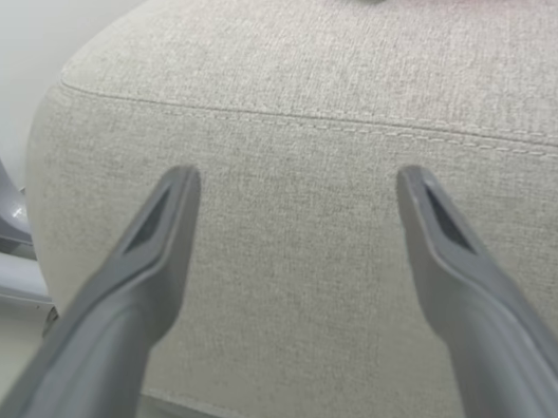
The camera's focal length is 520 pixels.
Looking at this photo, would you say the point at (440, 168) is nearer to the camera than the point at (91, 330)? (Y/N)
N.

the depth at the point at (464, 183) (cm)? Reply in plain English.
About 21.9 cm.

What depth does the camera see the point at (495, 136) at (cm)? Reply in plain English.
Roughly 21.6 cm.

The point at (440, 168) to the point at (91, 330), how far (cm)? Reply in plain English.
Roughly 18.1 cm.

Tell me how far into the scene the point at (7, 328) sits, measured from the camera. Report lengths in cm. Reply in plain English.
Approximately 60.4 cm.

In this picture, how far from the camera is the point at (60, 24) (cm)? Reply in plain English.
Roughly 67.0 cm from the viewpoint.

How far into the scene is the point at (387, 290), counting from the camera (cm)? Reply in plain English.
It's about 24.9 cm away.

